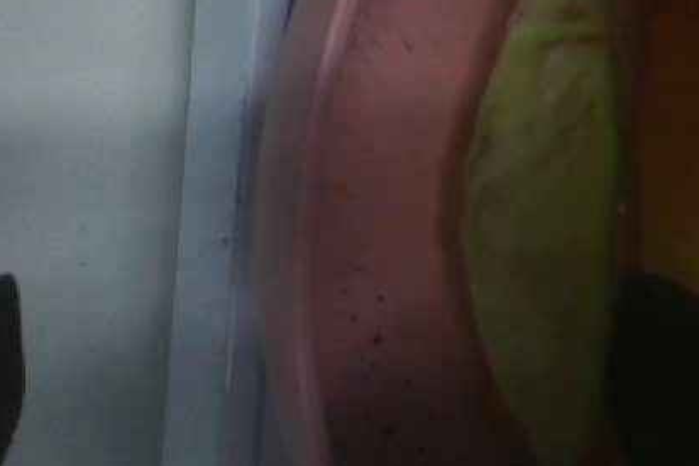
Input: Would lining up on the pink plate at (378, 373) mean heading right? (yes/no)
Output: Yes
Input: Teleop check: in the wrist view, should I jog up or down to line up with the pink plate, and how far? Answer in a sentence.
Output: Looking through the wrist camera, the vertical separation between the gripper's forward line and the pink plate is 3.1 centimeters down.
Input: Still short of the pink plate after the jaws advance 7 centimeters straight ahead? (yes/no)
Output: No
